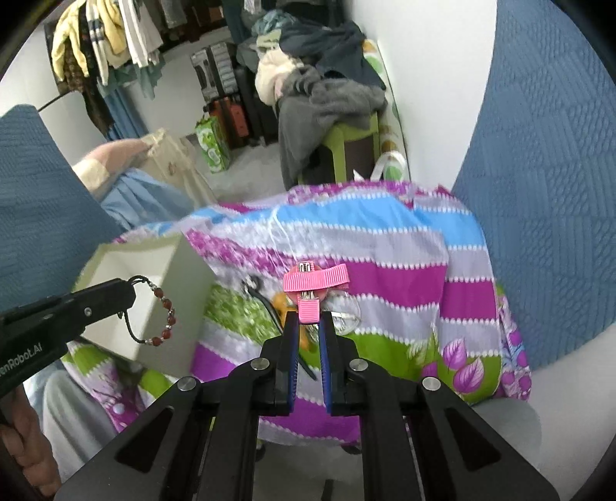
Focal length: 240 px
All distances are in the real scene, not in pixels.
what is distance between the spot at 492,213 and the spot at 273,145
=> It comes to 1570 millimetres.
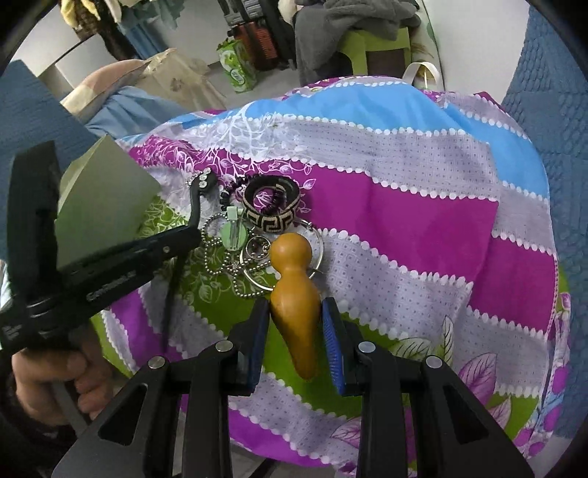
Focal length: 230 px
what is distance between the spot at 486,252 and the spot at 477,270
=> It comes to 13 millimetres.
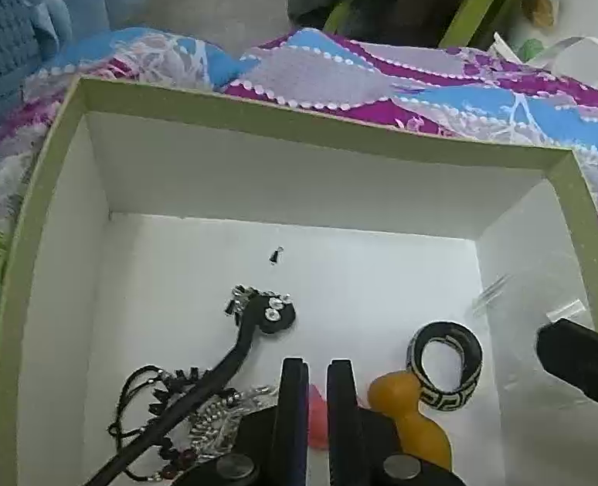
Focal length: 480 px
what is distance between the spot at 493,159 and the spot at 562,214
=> It comes to 52 millimetres.
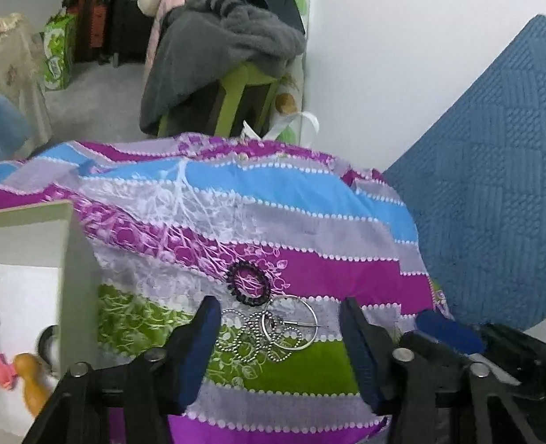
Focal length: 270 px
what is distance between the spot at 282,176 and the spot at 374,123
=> It comes to 332 millimetres.
